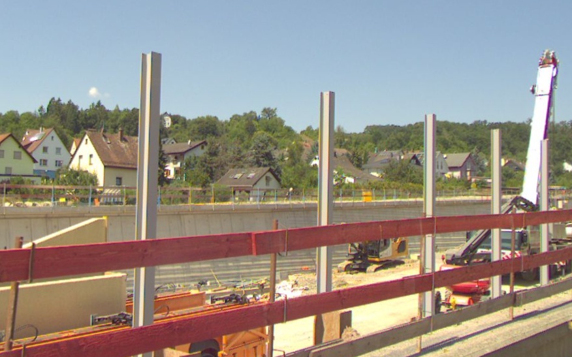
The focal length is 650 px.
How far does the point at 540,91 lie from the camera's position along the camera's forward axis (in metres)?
46.6

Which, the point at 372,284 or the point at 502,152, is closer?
the point at 502,152

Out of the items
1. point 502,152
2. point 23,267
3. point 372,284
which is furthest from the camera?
point 372,284

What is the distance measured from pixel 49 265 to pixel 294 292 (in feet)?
71.7

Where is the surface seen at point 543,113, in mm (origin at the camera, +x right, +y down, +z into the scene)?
(16129, -4043, 45842)

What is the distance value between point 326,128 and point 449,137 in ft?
19.8

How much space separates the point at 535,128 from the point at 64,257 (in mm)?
38227

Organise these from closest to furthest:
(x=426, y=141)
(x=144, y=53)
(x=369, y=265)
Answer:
1. (x=144, y=53)
2. (x=426, y=141)
3. (x=369, y=265)

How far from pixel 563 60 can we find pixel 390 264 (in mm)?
17842

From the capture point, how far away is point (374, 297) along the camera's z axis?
31.1m

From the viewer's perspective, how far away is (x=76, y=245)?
13811 millimetres

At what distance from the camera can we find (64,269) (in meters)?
13.5

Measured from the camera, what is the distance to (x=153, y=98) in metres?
9.38

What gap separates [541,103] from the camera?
46258 millimetres

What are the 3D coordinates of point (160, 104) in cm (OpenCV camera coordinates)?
(-186, -105, 947)

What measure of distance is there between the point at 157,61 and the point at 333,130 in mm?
5045

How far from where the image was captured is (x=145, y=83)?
9518 mm

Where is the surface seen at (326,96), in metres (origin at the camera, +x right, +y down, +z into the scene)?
(0.78, -1.61, 13.63)

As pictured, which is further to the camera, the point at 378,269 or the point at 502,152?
the point at 378,269

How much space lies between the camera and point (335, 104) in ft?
44.4

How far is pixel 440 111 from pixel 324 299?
50.1ft

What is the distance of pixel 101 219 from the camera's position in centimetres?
1442

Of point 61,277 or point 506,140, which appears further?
point 506,140
